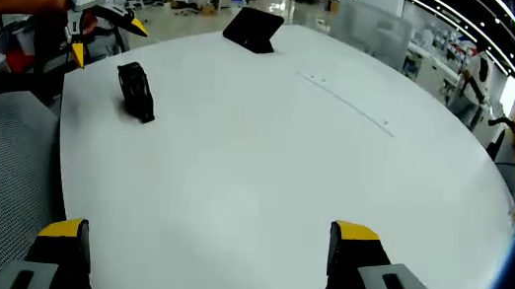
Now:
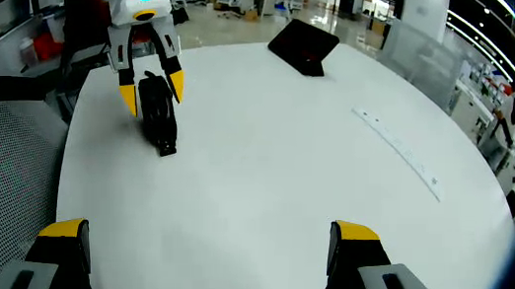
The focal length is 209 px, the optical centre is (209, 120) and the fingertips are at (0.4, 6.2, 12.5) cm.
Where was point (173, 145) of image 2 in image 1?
[152, 114]
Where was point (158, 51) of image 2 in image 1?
[122, 49]
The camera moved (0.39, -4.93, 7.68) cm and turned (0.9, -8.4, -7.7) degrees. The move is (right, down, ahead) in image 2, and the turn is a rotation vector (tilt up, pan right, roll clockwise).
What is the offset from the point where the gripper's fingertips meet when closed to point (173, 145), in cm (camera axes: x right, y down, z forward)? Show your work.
Match in image 1: (152, 114)
Lens distortion: small
Without the rotation = (152, 114) rotated by (-0.9, 8.4, 7.7) degrees = (185, 112)
Disparity in y = 112 − 145 = -33 px
Pixels from centre = 112 − 120 = -8 px
Depth = (focal length × move down − pixels from centre × move ahead) / disparity = (209 × (-4.93) − (-8) × 7.68) / (-33) = (-1030.37 − (-61.44)) / (-33) = -968.93 / (-33) = 29.4 cm
Right of the camera = (x − centre x) × depth / focal length = (173 − 209) × 29.4 / 209 = -5.1 cm
Down from the camera = (y − centre y) × depth / focal length = (145 − 120) × 29.4 / 209 = 3.5 cm
Offset = (right, down, depth) − fingertips = (-5.1, 3.5, 29.4) − (0.4, 6.2, 12.5) = (-5.5, -2.7, 16.9) cm
Between the fingers? no
